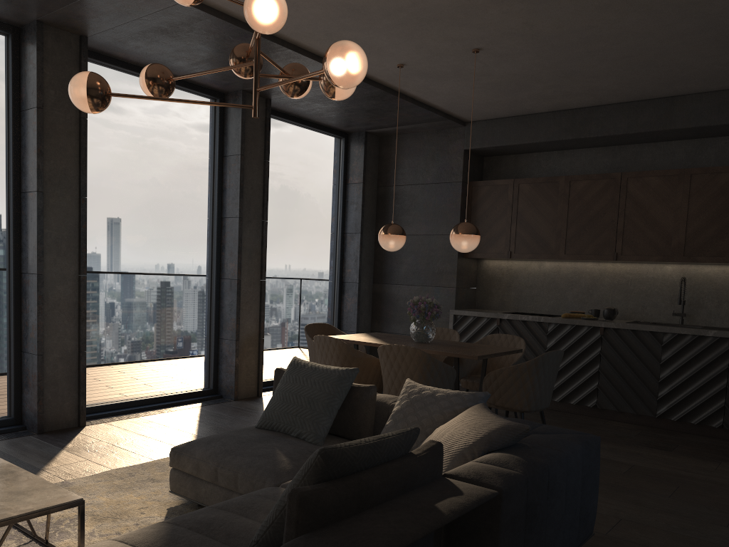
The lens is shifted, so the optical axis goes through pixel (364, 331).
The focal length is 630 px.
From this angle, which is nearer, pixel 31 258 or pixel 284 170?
pixel 31 258

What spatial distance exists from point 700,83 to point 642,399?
2.83 m

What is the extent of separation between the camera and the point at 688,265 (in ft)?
20.2

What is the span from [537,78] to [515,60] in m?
0.51

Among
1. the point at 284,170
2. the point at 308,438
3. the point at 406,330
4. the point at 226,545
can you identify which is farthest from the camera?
the point at 406,330

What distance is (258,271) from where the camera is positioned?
21.0ft

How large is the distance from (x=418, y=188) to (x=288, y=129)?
1.65m

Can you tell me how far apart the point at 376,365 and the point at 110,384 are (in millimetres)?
2433

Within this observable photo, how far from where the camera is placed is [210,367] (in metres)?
6.35

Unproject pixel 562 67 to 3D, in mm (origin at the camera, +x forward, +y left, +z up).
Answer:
(5112, -1612, 2144)

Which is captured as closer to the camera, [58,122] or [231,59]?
[231,59]

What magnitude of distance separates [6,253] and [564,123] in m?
5.21

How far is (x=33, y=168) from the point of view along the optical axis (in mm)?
4595

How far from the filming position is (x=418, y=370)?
4.31 metres

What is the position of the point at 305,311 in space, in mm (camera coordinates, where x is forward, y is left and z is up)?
(7390, 690, 230)

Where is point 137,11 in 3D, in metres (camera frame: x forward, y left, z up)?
(4.25, 1.54, 2.16)

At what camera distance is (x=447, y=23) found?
434 centimetres

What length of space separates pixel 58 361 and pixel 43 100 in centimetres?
193

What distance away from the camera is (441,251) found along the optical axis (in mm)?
7307

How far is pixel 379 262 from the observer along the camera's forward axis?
7.85m

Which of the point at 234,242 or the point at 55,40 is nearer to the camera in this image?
the point at 55,40

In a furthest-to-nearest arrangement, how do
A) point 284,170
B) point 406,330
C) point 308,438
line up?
point 406,330 > point 284,170 > point 308,438

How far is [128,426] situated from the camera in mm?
5073
